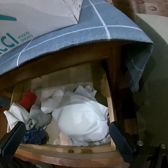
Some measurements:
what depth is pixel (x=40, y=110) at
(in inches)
11.6in.

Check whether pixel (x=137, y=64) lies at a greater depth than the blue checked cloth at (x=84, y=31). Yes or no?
Yes.

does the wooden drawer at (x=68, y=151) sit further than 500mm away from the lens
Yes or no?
No.

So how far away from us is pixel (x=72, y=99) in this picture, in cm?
28.3cm.

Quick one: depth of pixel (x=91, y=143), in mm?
239mm.

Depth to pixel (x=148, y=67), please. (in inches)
8.4in.

